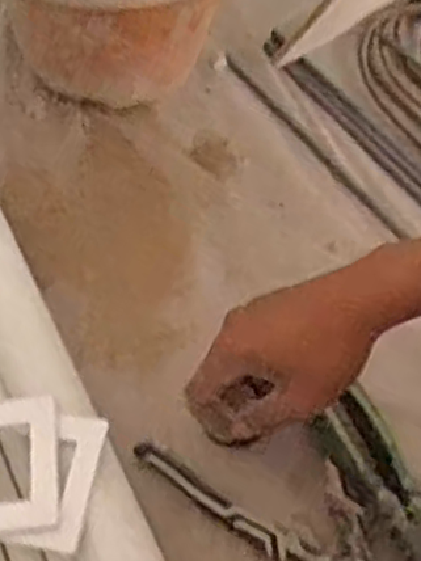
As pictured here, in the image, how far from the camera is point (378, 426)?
0.61 metres

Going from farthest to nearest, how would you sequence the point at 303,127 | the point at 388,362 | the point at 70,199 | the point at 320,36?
the point at 320,36, the point at 303,127, the point at 70,199, the point at 388,362

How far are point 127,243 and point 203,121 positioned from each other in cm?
15.2

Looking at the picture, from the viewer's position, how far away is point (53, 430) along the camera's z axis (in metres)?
0.55

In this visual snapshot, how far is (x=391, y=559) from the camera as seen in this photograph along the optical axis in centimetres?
56.2

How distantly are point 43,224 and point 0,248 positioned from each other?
5.6 cm

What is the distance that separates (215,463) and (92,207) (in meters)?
0.25

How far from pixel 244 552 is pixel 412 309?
0.656 ft

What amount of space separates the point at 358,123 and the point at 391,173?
0.06m

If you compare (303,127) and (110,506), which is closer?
(110,506)

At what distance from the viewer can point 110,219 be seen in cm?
72.2

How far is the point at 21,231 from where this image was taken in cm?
70.3

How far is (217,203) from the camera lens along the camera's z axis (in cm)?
74.2

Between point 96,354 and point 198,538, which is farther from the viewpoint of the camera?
point 96,354

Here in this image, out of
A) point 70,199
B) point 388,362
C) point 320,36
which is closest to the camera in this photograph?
point 388,362

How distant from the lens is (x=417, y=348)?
0.65 metres

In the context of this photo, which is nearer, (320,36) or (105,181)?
(105,181)

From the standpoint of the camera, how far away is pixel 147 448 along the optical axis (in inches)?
23.64

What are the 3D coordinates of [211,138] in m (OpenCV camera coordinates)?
(0.001, -0.126, 0.781)

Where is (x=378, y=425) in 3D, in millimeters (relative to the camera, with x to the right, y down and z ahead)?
(116, 101, 614)

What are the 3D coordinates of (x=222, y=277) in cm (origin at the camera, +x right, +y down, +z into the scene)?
(0.9, -0.3, 69.8)

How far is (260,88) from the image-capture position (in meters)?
0.83

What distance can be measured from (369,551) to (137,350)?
0.721ft
